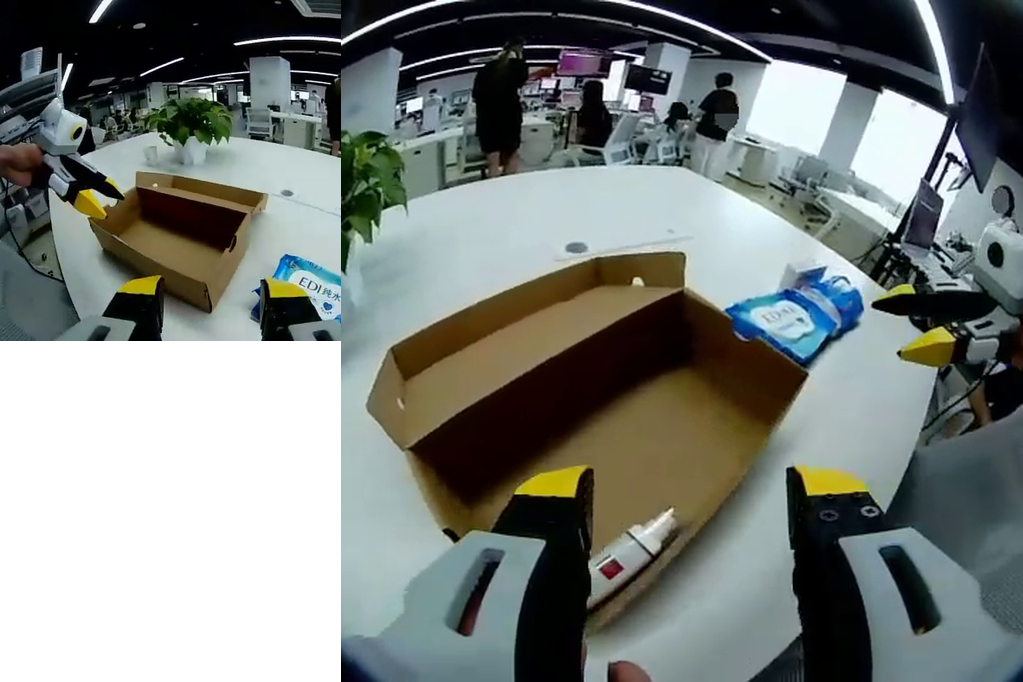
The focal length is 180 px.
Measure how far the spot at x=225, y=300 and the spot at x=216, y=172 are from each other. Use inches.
~20.3in

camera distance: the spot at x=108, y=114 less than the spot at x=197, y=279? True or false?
false

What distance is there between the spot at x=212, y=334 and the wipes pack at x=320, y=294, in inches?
~6.5in

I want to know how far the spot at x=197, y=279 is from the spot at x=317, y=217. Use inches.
~14.4in

